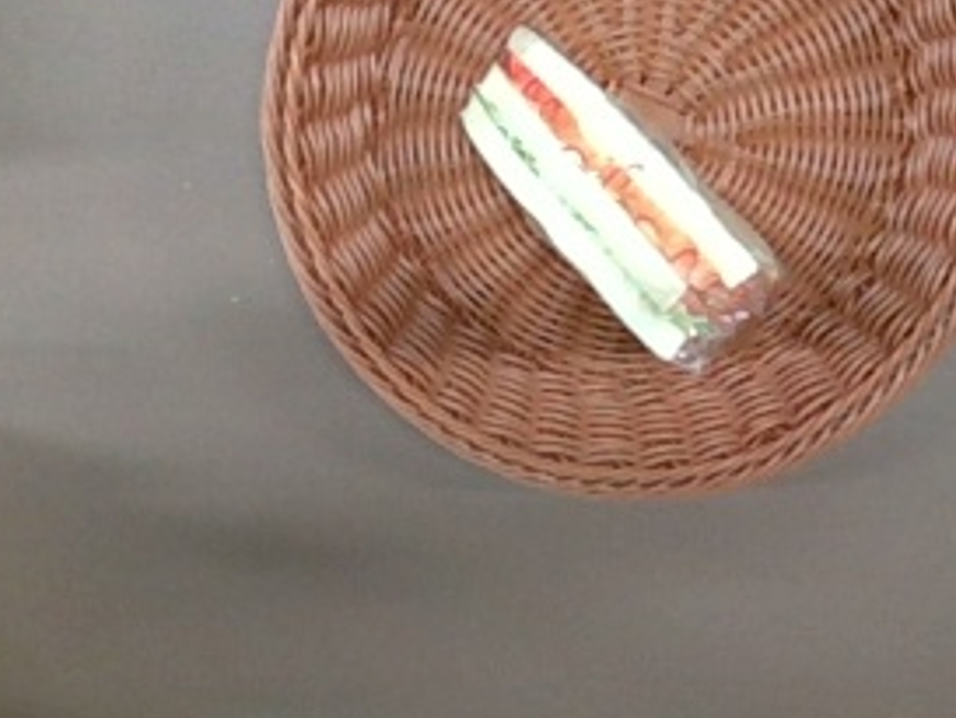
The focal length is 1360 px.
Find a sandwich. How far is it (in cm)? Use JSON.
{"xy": [614, 197], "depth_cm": 48.1}
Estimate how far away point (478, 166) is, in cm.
56.2
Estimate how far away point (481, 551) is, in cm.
63.8
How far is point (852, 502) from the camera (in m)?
0.625
